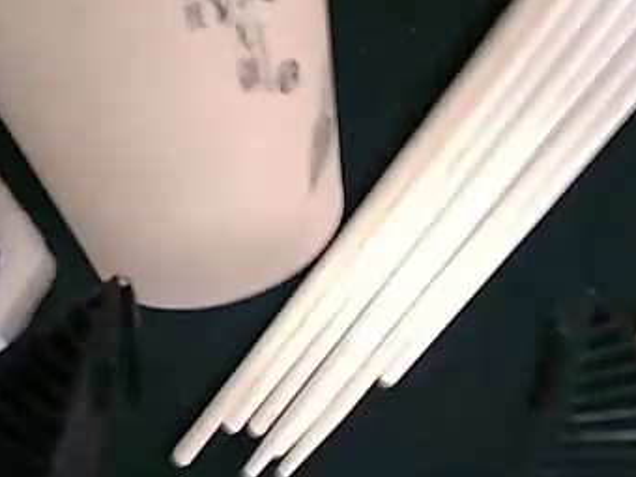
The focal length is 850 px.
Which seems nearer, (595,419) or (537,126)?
(595,419)

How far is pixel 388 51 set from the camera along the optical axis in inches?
7.45

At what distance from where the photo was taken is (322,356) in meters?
0.222

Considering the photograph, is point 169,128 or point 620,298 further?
point 620,298

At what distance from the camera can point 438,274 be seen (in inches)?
8.62

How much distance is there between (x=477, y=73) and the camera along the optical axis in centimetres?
19.4

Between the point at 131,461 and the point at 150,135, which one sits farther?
the point at 131,461

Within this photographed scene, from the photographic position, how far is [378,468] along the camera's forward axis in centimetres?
24.6

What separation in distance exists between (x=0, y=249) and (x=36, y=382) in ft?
0.303

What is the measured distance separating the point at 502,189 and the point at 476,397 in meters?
0.062

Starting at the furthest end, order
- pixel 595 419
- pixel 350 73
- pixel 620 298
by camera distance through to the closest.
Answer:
pixel 620 298, pixel 350 73, pixel 595 419

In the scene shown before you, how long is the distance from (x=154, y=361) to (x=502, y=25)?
0.376ft

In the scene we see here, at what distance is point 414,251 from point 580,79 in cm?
5.4

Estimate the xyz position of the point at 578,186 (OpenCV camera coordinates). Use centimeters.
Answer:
(6.2, -1.3, 21.6)

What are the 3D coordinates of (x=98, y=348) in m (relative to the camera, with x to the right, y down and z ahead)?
(-0.030, 0.015, 0.115)

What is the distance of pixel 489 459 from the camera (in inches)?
9.93

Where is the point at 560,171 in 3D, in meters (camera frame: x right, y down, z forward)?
(0.057, -0.016, 0.211)

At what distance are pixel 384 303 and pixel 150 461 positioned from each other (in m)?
0.075

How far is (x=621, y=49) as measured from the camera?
0.199m

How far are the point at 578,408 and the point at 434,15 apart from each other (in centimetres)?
10.8

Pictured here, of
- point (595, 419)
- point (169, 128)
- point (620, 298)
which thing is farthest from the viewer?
point (620, 298)

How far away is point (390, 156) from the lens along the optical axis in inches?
7.93

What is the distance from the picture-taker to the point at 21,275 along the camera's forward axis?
0.194m
